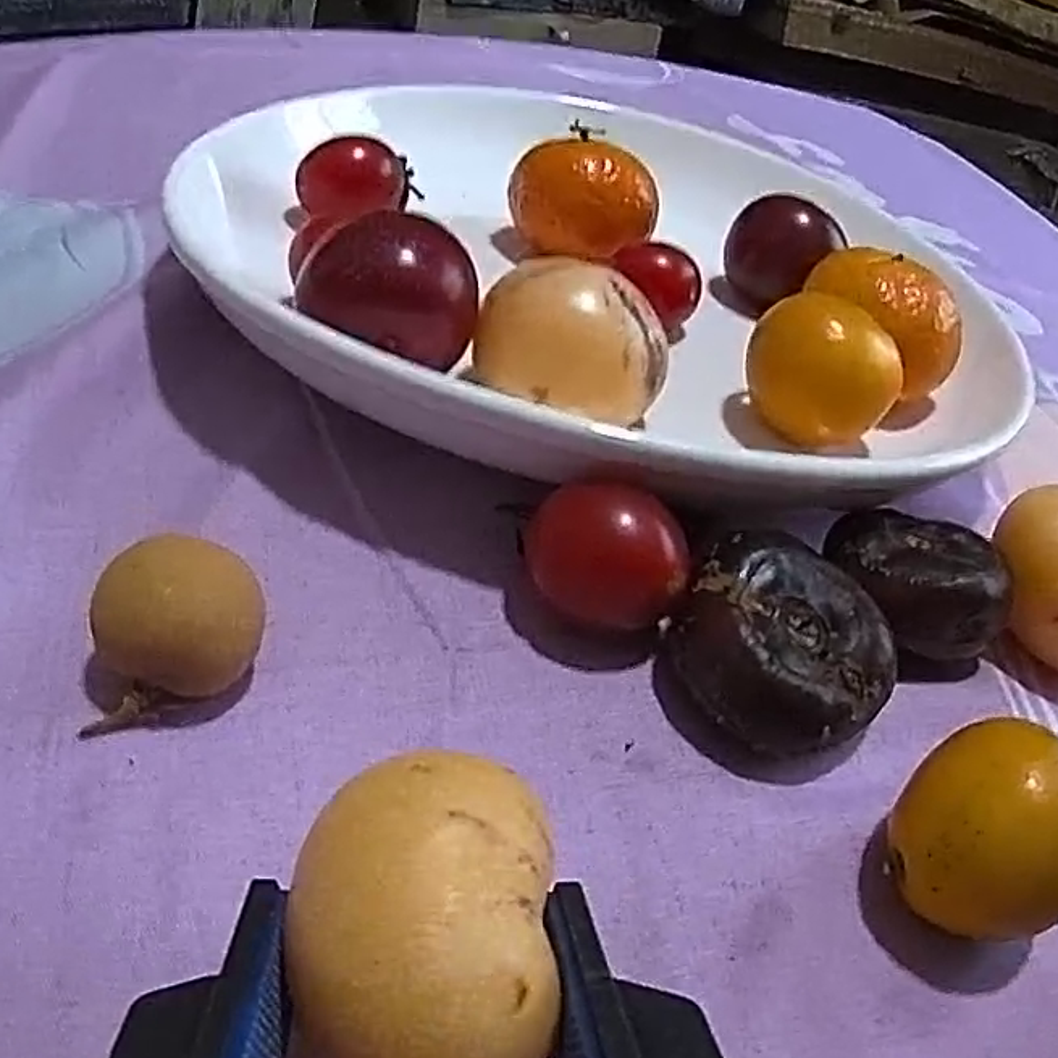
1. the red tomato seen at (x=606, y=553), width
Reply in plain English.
Edge to edge, the red tomato seen at (x=606, y=553) spans 3.1 centimeters.
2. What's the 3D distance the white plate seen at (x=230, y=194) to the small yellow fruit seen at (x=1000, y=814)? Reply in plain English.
Going straight from the white plate seen at (x=230, y=194) to the small yellow fruit seen at (x=1000, y=814) covers 26.0 centimeters.
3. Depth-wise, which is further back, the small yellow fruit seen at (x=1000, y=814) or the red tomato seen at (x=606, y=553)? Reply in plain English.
Of the small yellow fruit seen at (x=1000, y=814) and the red tomato seen at (x=606, y=553), the one farther from the camera is the red tomato.
